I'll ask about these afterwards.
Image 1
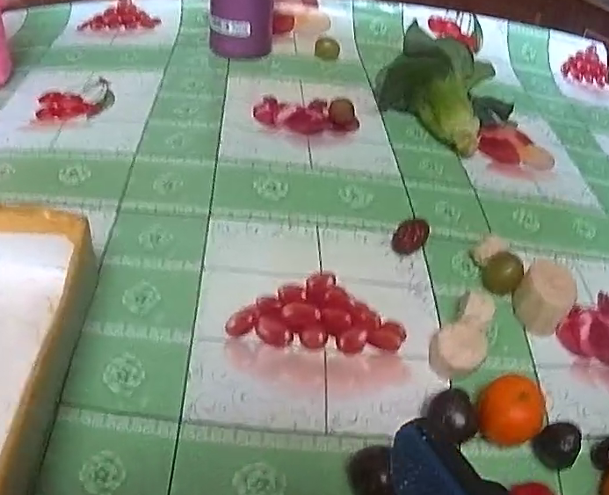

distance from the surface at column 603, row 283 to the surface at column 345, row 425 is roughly 23.0 cm
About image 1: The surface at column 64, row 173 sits 34.0 cm from the camera.
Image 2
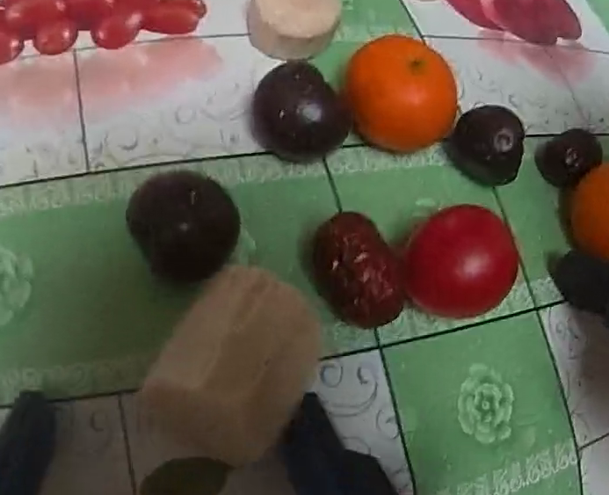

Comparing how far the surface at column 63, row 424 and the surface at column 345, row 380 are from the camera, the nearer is the surface at column 63, row 424.
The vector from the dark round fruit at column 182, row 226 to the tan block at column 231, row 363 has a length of 3.5 cm.
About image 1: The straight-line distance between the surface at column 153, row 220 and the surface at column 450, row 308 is 18.5 cm.
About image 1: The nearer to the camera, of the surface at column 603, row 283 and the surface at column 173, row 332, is the surface at column 173, row 332.
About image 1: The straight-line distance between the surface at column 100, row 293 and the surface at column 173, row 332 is 4.7 cm.
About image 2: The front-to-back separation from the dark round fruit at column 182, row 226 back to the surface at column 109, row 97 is 3.0 cm.
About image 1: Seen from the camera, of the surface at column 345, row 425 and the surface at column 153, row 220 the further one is the surface at column 153, row 220.
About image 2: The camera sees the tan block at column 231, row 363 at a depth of 9.9 cm.
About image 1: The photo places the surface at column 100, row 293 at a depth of 27.2 cm.
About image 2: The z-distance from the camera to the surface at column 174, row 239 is 11.6 cm.
